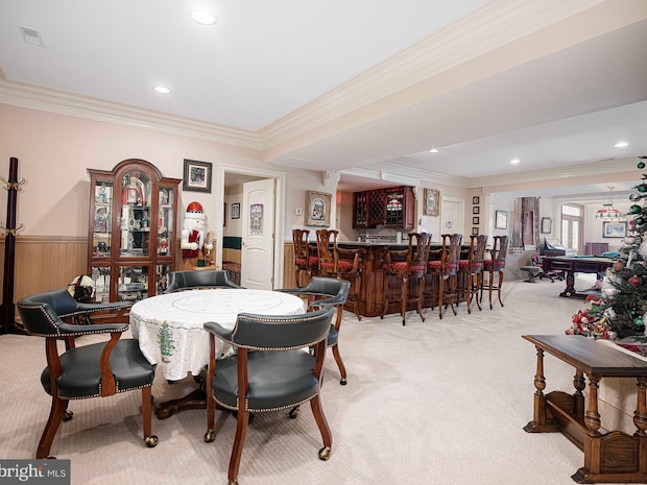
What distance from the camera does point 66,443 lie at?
180cm

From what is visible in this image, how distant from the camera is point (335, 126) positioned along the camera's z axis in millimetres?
3802

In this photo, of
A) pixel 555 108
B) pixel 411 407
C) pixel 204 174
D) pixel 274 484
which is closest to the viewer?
pixel 274 484

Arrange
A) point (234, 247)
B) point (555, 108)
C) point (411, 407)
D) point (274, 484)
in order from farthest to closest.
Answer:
point (234, 247), point (555, 108), point (411, 407), point (274, 484)

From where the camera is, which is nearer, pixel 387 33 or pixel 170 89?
pixel 387 33

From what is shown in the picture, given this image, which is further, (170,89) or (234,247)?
(234,247)

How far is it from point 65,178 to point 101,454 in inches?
132

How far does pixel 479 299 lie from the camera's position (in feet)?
19.6

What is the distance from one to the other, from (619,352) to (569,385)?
994 mm

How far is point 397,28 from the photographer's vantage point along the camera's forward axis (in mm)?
2456

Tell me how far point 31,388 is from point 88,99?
3103mm

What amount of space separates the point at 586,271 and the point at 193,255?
23.5 ft

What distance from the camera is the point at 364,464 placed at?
1677 millimetres

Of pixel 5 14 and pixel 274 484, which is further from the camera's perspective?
pixel 5 14

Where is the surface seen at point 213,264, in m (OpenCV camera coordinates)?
(-1.53, 0.31, 4.80)

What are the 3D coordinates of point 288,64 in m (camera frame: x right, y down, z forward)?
(-0.31, -1.56, 3.02)

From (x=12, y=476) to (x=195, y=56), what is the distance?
2.99 metres

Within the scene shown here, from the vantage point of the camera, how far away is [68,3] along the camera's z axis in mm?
2308

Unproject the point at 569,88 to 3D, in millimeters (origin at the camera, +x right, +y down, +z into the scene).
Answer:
(1786, -1122, 2487)

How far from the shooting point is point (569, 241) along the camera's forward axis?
12108mm

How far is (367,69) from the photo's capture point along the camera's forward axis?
3.09 meters

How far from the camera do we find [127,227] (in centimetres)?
402

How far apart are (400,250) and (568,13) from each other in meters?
3.05
